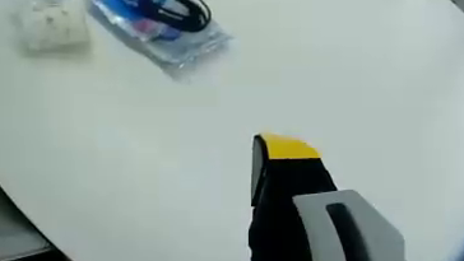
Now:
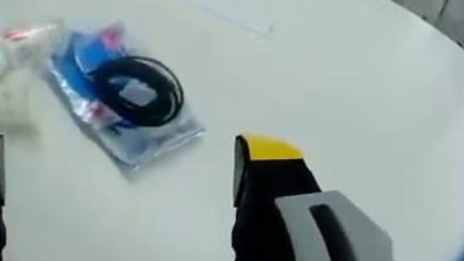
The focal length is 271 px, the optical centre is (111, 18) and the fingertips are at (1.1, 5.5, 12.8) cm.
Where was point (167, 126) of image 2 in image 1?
[202, 33]
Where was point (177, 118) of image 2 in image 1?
[208, 29]
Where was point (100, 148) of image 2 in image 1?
[144, 56]
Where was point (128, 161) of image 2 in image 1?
[173, 60]
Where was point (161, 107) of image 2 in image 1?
[194, 19]
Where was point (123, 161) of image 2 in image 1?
[168, 61]
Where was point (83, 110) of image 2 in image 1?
[128, 28]
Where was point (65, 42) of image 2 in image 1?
out of view
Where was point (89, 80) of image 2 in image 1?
[131, 4]
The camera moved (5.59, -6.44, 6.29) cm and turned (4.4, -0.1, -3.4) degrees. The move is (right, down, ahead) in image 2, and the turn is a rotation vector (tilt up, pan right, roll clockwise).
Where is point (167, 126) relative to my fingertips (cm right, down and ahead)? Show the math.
In image 1: (202, 33)
Lens distortion: too large to triangulate
Depth by eye ~ 28.7 cm
Right of the camera ~ 6.4 cm
Down from the camera ~ 12.4 cm
Offset = (right, down, depth) - fingertips = (6.4, 12.4, 28.7) - (1.1, 5.5, 12.8) = (5.3, 6.9, 15.9) cm
Between the fingers? no
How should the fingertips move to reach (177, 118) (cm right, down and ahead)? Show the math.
In image 1: (208, 29)
Lens distortion: too large to triangulate
Depth by eye ~ 29.7 cm
Right of the camera ~ 7.7 cm
Down from the camera ~ 11.8 cm
Offset = (right, down, depth) - fingertips = (7.7, 11.8, 29.7) - (1.1, 5.5, 12.8) = (6.6, 6.3, 16.9) cm
Between the fingers? no
